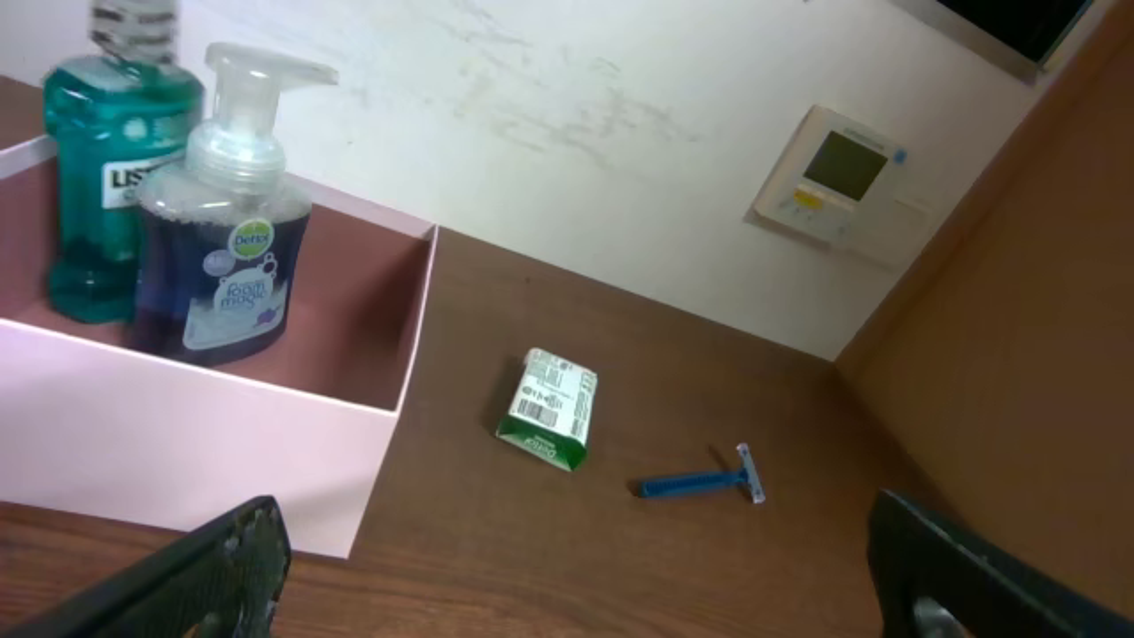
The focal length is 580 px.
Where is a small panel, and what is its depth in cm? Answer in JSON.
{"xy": [849, 176], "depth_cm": 62.0}
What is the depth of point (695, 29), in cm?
53.4
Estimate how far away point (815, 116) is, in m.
0.583
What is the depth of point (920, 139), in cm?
61.3
